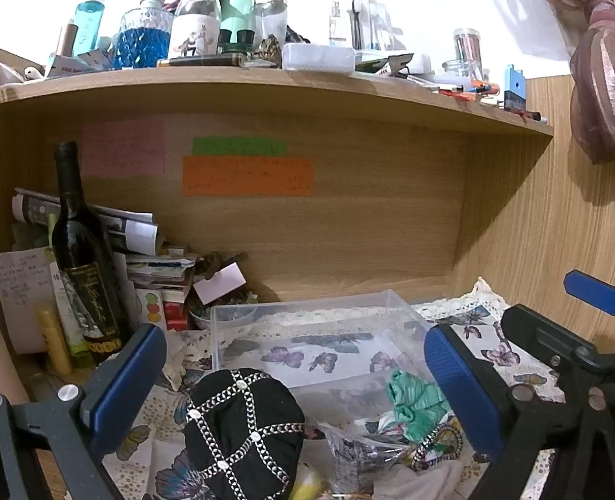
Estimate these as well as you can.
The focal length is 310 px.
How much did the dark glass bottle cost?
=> The photo can't show its price.
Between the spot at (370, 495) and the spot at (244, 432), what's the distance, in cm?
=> 13.1
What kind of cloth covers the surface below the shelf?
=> It is a pale cloth with a butterfly print and a lacy edge.
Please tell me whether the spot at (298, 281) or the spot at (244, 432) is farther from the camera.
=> spot at (298, 281)
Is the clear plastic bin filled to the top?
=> No, it isn't.
